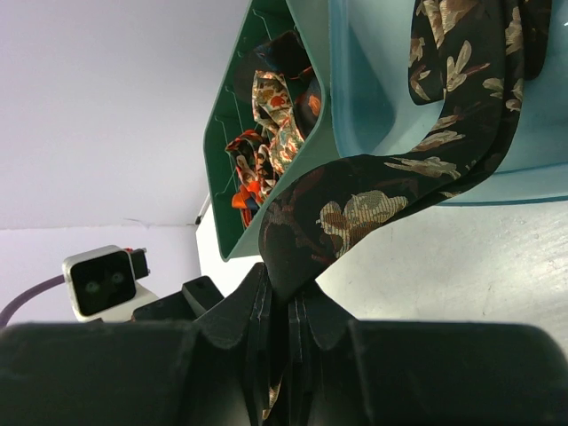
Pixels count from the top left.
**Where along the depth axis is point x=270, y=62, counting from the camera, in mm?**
approximately 331 millimetres

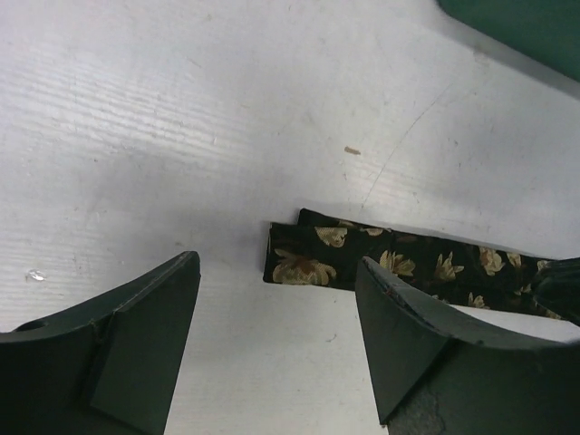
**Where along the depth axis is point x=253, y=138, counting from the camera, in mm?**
approximately 209 millimetres

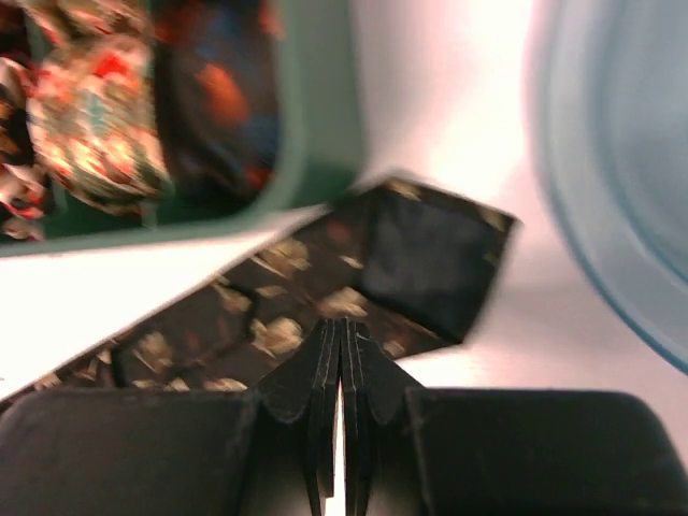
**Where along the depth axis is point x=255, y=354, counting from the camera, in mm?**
approximately 221 millimetres

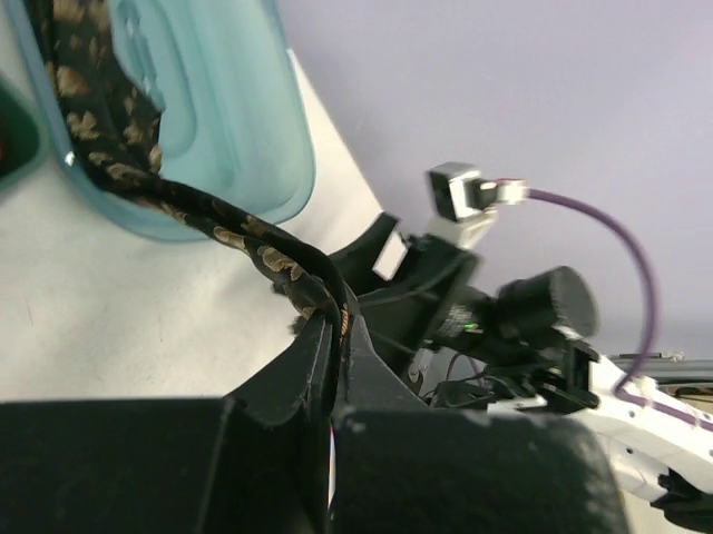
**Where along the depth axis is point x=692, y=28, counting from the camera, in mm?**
approximately 440 millimetres

